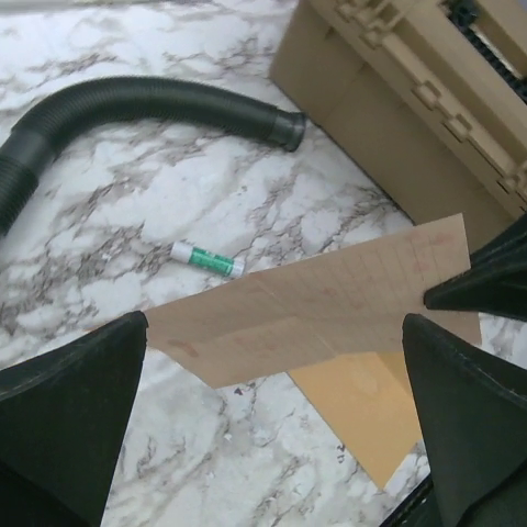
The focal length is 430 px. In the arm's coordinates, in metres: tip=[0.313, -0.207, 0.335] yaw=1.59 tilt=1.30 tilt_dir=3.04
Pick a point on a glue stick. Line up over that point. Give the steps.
Glue stick: at (183, 253)
Spot straight below the gripper: (155, 404)
Gap right in the image ≈ 0.008 m
Gap up in the image ≈ 0.155 m
Image right, in the arm's axes = (cos(yaw), sin(yaw)) = (cos(1.59), sin(1.59)) = (-0.019, 1.000)
Image up, in the arm's axes = (-sin(yaw), cos(yaw)) = (-1.000, -0.019)
Move = gap right × image right + gap up × image up = 0.008 × (-0.019, 1.000) + 0.155 × (-1.000, -0.019) = (-0.155, 0.005) m
New position = tip + move = (0.313, -0.207) + (-0.155, 0.005) = (0.158, -0.202) m
Length of the move = √((-0.155)² + 0.005²) = 0.155 m
Lined up to begin with (within 0.02 m)? 0.155 ≥ 0.02, so no
